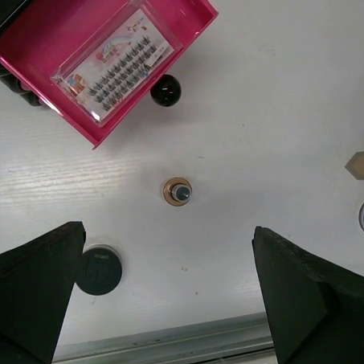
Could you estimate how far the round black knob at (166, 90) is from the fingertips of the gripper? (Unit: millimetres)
Around 187 mm, I'd say.
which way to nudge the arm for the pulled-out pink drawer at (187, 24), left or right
Right.
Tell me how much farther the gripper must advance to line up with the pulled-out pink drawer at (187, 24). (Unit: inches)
About 9.9 in along the axis.
